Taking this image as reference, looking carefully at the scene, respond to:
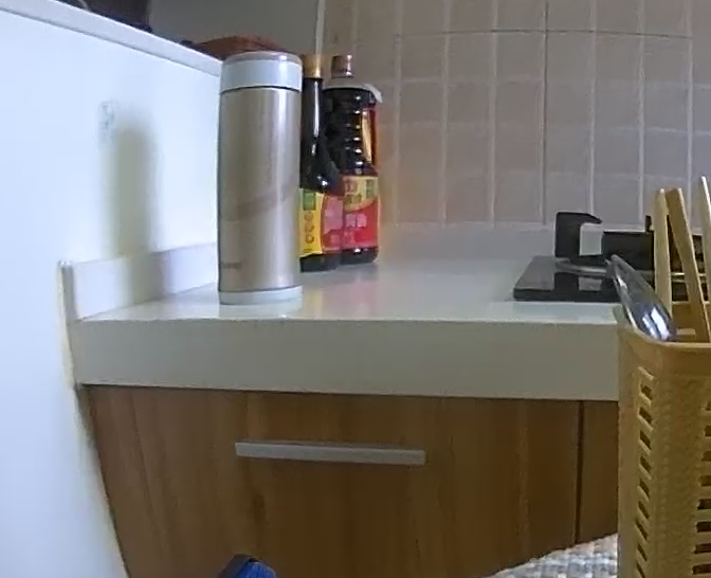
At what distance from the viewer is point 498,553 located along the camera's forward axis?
0.423 metres

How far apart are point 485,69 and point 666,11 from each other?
297 mm

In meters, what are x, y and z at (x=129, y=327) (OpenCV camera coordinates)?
(-0.176, 0.024, 0.482)

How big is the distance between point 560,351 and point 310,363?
0.542 ft

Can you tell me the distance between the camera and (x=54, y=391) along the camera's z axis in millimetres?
480

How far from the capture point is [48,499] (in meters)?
0.458

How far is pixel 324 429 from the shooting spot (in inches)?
17.67

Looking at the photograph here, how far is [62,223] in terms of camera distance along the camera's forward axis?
0.497 meters

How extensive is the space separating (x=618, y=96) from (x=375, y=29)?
399 mm

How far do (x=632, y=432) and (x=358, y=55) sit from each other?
3.028 ft

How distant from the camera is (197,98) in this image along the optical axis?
69.2cm

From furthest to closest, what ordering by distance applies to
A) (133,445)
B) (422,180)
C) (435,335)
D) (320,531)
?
(422,180) → (133,445) → (320,531) → (435,335)

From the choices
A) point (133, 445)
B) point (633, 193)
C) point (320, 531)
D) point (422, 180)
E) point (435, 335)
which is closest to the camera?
point (435, 335)

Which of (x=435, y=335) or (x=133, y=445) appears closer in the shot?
(x=435, y=335)

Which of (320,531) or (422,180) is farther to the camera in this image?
(422,180)

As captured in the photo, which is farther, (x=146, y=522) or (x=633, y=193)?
(x=633, y=193)

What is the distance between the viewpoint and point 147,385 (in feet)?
1.608

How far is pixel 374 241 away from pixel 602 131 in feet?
1.244

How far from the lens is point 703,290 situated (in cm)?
22.7

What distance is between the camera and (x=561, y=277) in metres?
0.580

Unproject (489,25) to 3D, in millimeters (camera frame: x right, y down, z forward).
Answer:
(185, -414, 947)

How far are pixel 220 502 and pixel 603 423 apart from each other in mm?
298

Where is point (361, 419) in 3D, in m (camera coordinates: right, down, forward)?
(0.003, 0.088, 0.438)
